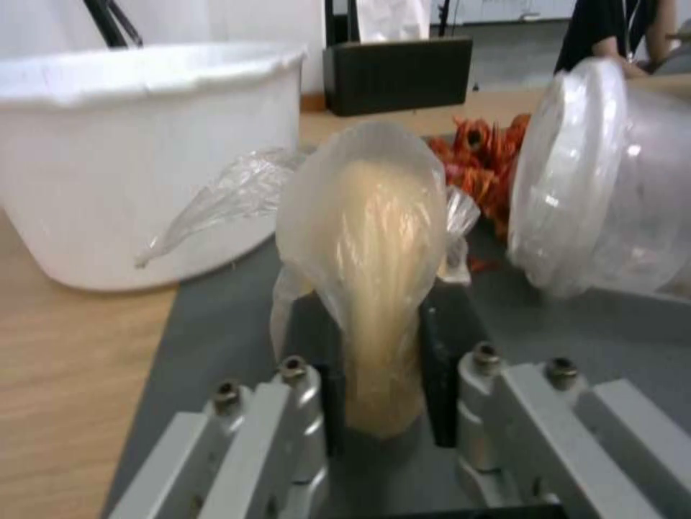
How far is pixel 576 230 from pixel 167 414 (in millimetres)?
179

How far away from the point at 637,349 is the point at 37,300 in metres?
0.32

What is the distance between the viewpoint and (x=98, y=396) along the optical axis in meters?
0.15

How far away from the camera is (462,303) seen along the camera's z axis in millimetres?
111

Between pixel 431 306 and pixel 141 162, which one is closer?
pixel 431 306

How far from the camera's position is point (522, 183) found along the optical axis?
0.559ft

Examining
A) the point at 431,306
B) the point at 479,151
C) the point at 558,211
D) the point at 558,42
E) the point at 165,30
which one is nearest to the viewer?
the point at 431,306

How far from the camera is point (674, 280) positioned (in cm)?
15.0

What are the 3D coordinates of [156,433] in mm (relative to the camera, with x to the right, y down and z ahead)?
(-75, 50, 137)

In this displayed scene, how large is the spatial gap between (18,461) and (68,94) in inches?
4.60

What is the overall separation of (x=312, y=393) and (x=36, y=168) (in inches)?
7.23

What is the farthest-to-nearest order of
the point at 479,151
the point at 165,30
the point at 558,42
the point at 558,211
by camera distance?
the point at 558,42, the point at 165,30, the point at 479,151, the point at 558,211

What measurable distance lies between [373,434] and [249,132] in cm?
15.8

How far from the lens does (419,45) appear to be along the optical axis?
54.9cm

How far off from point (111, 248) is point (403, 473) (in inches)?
7.25

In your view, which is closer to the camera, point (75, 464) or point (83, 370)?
point (75, 464)

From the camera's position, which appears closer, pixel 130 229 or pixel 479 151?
pixel 130 229

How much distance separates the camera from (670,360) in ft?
0.51

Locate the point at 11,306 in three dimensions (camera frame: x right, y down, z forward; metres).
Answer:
(-0.193, 0.019, 0.200)

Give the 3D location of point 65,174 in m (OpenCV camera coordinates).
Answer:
(-0.144, -0.034, 0.177)

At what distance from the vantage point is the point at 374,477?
4.86 inches

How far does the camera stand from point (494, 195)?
24.1cm

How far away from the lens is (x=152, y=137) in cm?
17.8
